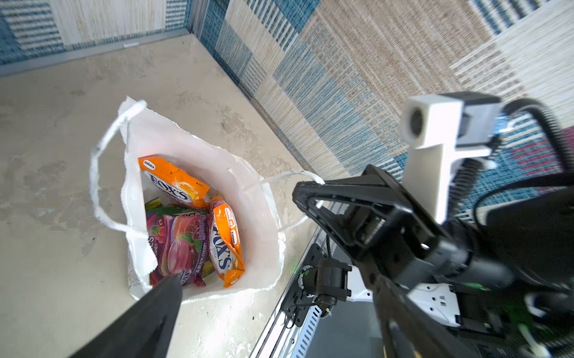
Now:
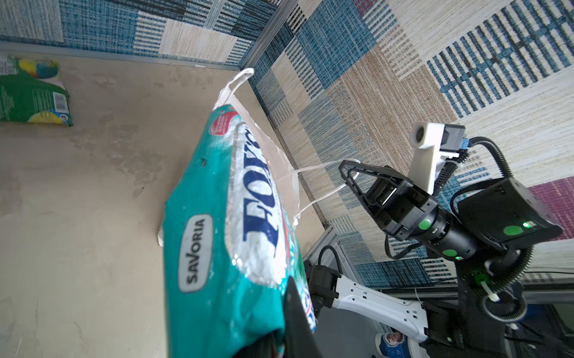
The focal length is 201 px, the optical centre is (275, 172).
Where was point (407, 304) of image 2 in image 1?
[432, 289]
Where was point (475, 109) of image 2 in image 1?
[522, 16]
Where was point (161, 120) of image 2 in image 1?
[94, 142]
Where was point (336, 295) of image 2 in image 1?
[349, 293]
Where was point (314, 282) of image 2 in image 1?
[322, 283]
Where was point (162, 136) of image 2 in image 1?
[101, 163]
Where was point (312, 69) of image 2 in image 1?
[277, 7]
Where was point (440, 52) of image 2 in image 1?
out of view
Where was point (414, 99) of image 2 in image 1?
[425, 21]
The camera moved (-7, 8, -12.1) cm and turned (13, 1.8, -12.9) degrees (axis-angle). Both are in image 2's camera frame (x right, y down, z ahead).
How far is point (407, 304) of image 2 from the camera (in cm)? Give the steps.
Same point in image 1: (432, 289)
Lens distortion: small, but non-square pixels can throw off triangulation
Depth ≈ 45.8 cm
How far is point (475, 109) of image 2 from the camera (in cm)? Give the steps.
Same point in image 1: (522, 16)
Lens distortion: small, but non-square pixels can throw off triangulation
Depth ≈ 48.3 cm
